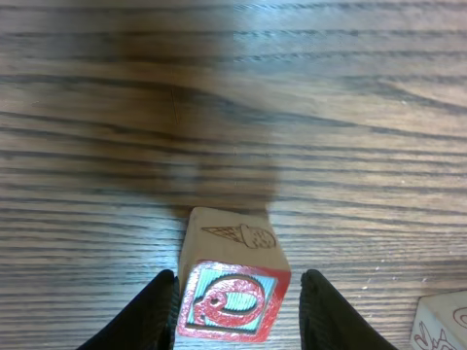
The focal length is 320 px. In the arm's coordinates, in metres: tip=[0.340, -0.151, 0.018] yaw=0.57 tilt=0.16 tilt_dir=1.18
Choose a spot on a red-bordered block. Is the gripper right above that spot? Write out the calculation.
Red-bordered block: at (234, 293)
Going straight down, the gripper lands at: (231, 287)
Error right in the picture ≈ 0.000 m
Error up in the picture ≈ 0.002 m
Picture right, in the arm's axes = (cos(yaw), sin(yaw)) = (cos(0.57), sin(0.57)) = (0.842, 0.540)
Picture up, in the arm's axes = (-sin(yaw), cos(yaw)) = (-0.540, 0.842)
Move = error right × picture right + error up × picture up = 0.000 × (0.842, 0.540) + 0.002 × (-0.540, 0.842) = (-0.001, 0.002) m
Goal = tip + move = (0.340, -0.151) + (-0.001, 0.002) = (0.339, -0.149) m
Distance to move = √((-0.001)² + 0.002²) = 0.002 m
Lined up (within 0.02 m)? 0.002 < 0.02, so yes
